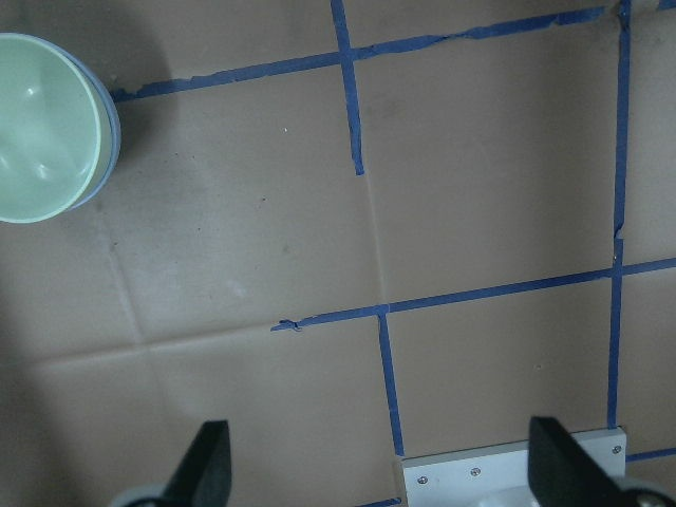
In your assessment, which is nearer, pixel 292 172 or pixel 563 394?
pixel 292 172

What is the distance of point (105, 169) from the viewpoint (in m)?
0.38

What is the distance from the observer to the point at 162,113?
16.50 inches

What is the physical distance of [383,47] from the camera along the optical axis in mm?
406

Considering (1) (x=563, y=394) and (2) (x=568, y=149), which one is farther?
(1) (x=563, y=394)

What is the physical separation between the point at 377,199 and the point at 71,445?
0.42 metres

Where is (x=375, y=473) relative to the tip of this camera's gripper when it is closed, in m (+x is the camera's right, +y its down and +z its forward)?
(0.024, 0.193, 0.392)

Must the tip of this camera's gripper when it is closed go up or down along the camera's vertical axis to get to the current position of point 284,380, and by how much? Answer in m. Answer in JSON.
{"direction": "down", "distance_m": 0.076}

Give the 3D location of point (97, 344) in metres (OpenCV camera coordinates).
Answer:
(-0.247, 0.095, 0.489)

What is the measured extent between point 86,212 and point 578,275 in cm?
47.1

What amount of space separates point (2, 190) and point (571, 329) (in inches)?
21.12

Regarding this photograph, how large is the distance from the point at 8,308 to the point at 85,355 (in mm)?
84

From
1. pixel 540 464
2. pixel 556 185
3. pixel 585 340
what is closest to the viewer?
pixel 540 464

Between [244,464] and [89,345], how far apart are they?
0.687ft

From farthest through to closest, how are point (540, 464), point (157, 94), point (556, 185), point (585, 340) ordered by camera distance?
1. point (585, 340)
2. point (556, 185)
3. point (157, 94)
4. point (540, 464)

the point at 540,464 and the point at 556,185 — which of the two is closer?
the point at 540,464

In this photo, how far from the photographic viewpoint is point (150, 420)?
1.705 feet

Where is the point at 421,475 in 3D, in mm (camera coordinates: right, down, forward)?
(87, 252, 545)

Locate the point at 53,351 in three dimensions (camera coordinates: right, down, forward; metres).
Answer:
(-0.293, 0.102, 0.490)

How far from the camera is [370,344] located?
19.59 inches

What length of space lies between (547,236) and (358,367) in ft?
0.75

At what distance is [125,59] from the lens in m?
0.41

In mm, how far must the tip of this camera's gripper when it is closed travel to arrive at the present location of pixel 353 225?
308

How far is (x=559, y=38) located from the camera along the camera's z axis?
409mm

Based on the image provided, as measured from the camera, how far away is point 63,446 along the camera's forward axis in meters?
0.53

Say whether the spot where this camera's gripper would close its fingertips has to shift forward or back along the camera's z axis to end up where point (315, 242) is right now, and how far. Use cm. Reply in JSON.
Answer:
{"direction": "forward", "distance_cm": 30.1}

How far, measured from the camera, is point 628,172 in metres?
0.45
